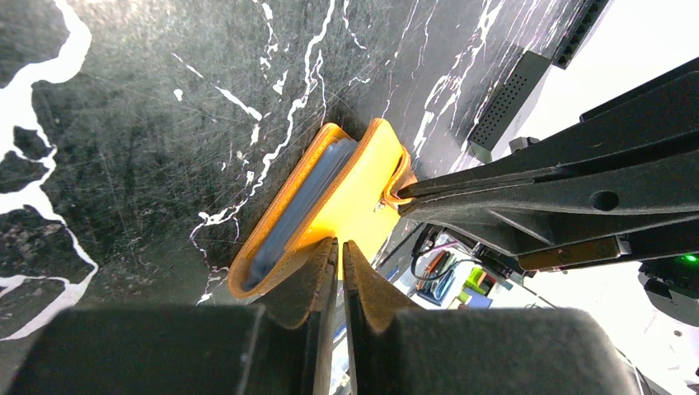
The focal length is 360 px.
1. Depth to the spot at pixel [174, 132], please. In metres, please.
0.077 metres from the camera.
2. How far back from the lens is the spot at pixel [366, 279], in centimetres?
Estimated at 9.6 centimetres.
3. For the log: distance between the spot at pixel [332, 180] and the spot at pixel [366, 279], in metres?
I get 0.040 metres.
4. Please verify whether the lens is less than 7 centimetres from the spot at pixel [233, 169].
no
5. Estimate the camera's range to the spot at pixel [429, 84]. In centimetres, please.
The spot at pixel [429, 84] sits about 18.2 centimetres away.
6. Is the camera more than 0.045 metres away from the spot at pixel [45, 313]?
yes
